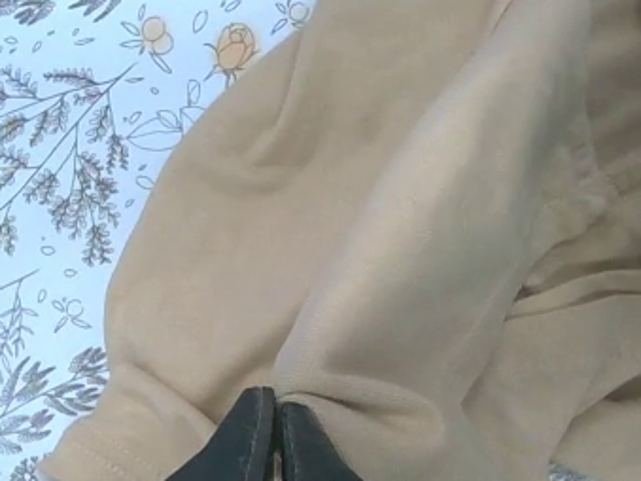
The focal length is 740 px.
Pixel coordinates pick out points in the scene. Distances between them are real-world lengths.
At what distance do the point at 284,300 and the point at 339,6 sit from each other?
4.30 inches

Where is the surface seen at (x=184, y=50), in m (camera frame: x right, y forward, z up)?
(-0.057, 0.318, 0.079)

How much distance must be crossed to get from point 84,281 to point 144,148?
0.064m

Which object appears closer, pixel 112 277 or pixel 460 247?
pixel 460 247

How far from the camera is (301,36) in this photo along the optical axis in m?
0.289

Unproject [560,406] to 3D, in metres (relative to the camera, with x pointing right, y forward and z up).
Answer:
(0.080, 0.247, -0.055)

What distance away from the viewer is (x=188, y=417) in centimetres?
26.5

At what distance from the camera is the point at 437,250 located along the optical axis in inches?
7.51

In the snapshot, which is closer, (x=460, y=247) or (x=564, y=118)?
(x=460, y=247)

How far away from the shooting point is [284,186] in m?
0.292

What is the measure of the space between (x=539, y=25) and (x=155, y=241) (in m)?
0.159

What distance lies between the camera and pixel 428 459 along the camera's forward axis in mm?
186

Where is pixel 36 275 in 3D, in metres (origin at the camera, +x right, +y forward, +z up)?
(-0.128, 0.329, -0.016)

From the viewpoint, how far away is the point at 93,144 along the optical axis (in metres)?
0.326

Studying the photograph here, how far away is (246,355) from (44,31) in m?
0.177

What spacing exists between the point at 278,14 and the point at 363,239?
0.156 m

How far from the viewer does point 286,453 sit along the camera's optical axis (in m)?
0.109

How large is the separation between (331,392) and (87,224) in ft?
0.635

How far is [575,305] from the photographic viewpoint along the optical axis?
24.8 cm

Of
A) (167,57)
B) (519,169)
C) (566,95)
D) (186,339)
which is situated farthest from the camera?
(167,57)

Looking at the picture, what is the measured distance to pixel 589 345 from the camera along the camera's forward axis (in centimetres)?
24.7

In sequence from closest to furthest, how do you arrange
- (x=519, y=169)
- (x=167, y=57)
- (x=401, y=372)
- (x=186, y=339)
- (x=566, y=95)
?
(x=401, y=372), (x=519, y=169), (x=566, y=95), (x=186, y=339), (x=167, y=57)
